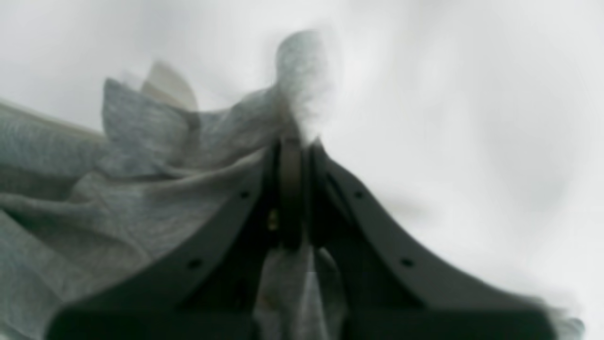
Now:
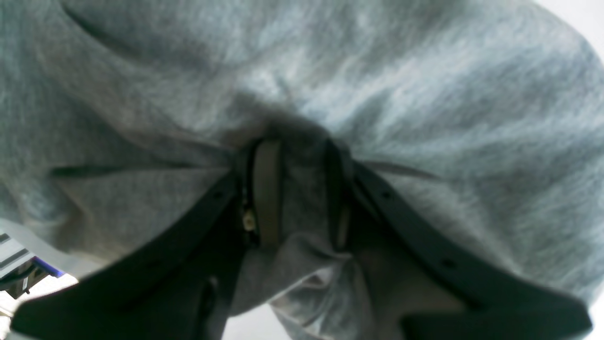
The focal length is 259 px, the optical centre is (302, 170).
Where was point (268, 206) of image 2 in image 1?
moved
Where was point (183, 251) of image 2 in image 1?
on the gripper
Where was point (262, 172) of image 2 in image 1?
moved
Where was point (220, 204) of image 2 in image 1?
on the gripper
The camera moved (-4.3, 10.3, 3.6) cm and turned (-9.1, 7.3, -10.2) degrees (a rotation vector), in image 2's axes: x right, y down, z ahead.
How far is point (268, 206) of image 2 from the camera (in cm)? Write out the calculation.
In image 1: it moved, so can't triangulate
Depth ≈ 9.3 cm
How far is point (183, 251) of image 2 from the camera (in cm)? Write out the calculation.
In image 1: it moves with the camera, so can't triangulate
Depth ≈ 6.1 cm
